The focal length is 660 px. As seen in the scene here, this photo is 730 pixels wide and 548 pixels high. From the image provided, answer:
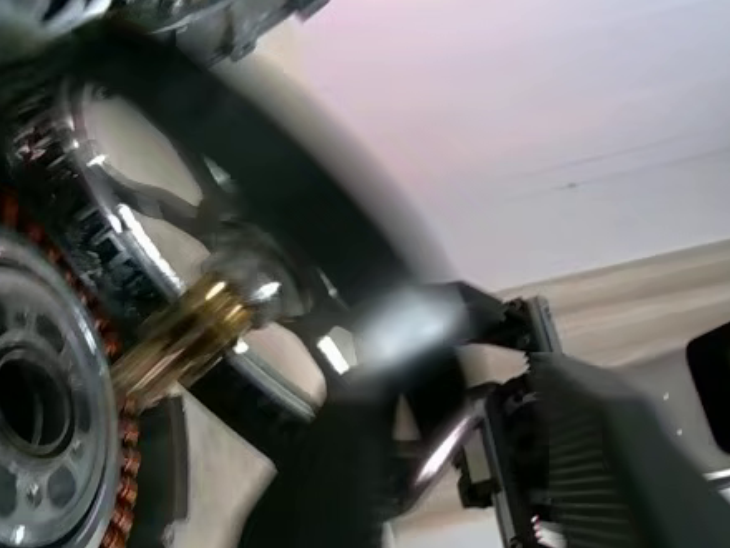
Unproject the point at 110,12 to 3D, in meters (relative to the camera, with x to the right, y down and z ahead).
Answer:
(-0.041, -0.042, 0.109)

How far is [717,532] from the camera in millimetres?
60

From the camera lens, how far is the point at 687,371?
21.3cm

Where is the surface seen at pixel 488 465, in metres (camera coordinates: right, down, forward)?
(0.044, 0.068, 0.226)

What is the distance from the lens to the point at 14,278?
0.412 ft

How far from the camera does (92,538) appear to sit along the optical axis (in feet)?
0.43

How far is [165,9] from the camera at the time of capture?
11.4 cm

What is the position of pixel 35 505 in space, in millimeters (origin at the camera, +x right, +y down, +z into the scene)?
(-61, 43, 120)

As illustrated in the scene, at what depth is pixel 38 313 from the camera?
0.13m

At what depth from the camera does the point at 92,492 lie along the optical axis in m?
0.13

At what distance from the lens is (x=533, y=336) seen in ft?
0.74

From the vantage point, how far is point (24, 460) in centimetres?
12.0

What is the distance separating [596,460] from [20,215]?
115 millimetres
